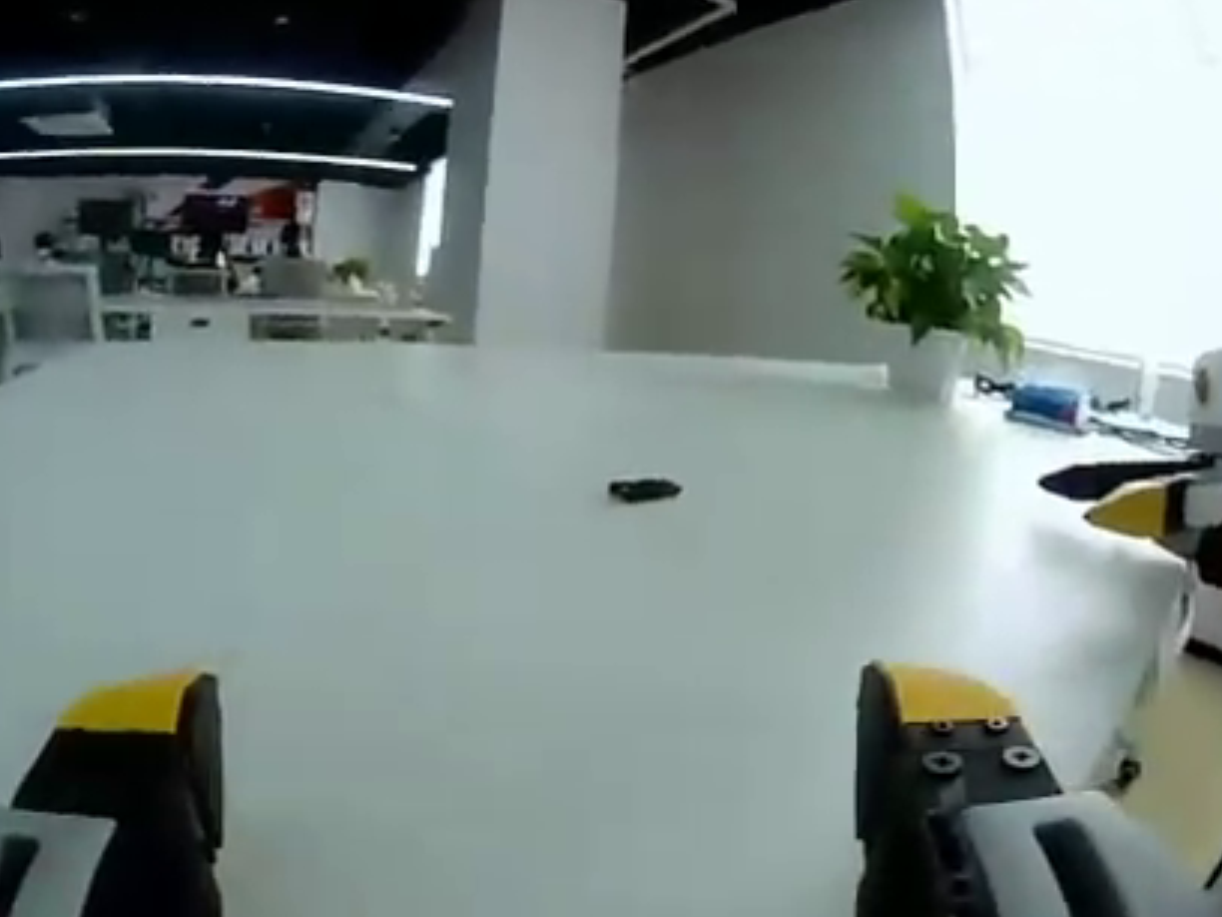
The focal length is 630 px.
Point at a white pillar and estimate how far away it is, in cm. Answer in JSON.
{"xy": [537, 175], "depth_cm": 309.1}
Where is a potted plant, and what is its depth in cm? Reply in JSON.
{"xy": [932, 298], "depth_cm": 90.5}
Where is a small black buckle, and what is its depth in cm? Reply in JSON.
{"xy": [648, 492], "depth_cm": 35.6}
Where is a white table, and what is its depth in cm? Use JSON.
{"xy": [375, 621], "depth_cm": 20.3}
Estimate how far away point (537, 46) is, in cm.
296.9
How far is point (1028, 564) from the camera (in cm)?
25.6
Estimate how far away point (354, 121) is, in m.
5.066
